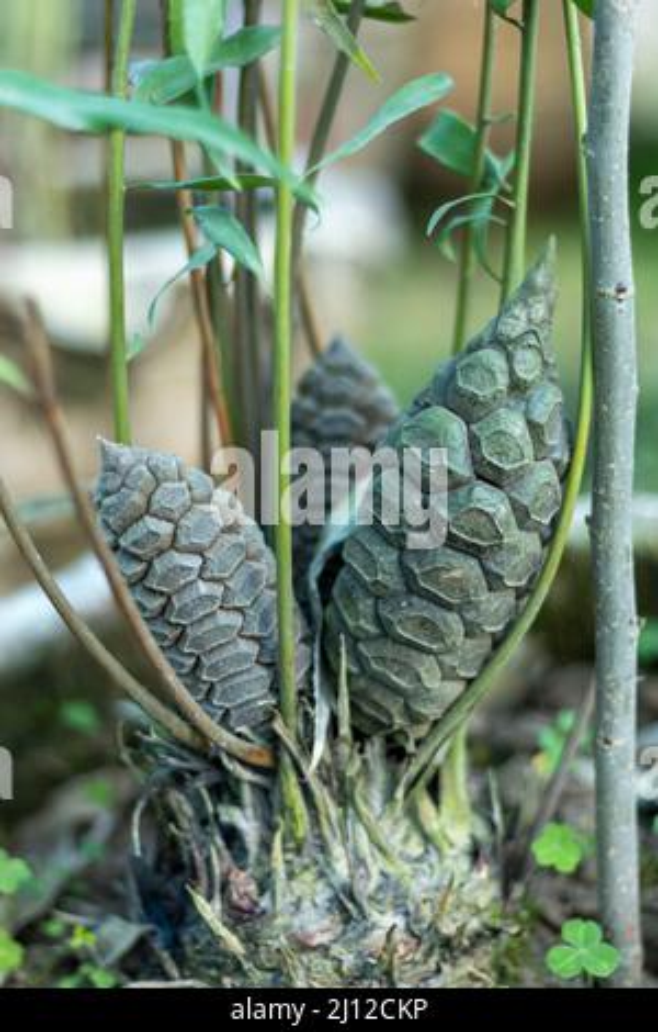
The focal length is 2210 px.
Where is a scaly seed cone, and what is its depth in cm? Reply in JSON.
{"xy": [488, 525], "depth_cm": 62.5}
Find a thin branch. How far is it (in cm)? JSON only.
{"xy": [106, 554], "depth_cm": 59.2}
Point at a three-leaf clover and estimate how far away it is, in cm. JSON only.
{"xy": [582, 951], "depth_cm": 68.3}
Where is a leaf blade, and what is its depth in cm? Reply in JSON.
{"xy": [393, 113], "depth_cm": 58.3}
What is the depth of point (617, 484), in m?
0.64
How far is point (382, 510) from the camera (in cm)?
64.0
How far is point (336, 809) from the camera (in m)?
0.67
